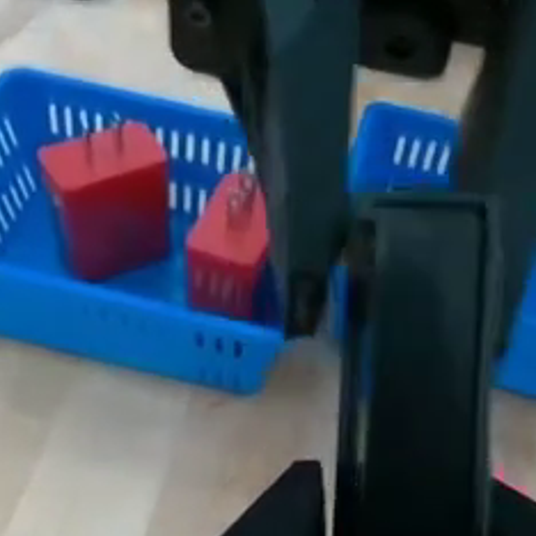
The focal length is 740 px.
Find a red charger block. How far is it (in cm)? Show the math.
Pixel: (106, 168)
Endpoints: (96, 133), (131, 268)
Span in pixels = sqrt((131 - 96)^2 + (268 - 133)^2) = 139 px
Real span ≈ 5.8 cm
Distance from the camera = focal length * real span / span in pixels = 740 * 5.8 / 139 = 30.9 cm
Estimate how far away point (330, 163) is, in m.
0.10
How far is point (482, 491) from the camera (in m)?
0.08
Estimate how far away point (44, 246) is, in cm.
32.9
